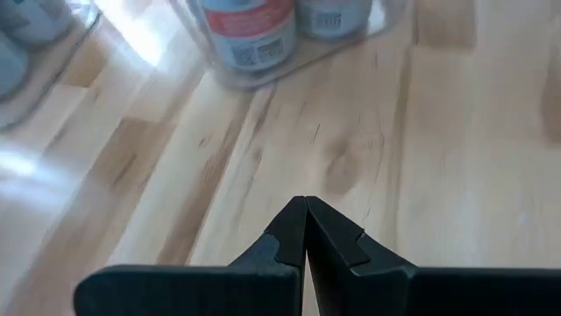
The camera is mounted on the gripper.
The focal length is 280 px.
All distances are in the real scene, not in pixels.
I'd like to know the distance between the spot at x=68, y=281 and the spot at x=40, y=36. Roughly 0.205 metres.
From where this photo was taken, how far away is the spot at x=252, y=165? Roughly 0.160 metres.
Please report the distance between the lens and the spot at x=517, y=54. Roughly 0.168 metres.
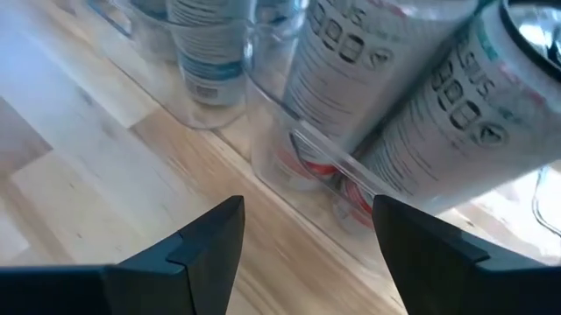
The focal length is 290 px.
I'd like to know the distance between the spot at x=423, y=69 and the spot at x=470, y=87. Roughly 0.023 metres.
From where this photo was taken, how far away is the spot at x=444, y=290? Roughly 0.066 metres.
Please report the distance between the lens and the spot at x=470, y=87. Roughly 0.093 metres.
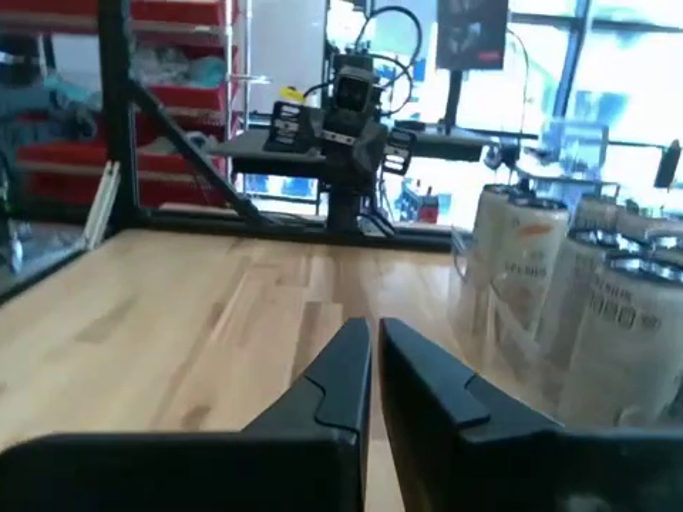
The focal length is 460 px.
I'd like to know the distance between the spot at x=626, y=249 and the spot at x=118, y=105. Roughly 0.696 metres.
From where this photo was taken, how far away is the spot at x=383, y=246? Roughly 0.771 metres.
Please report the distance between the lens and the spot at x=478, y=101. Roughly 3.502 metres.
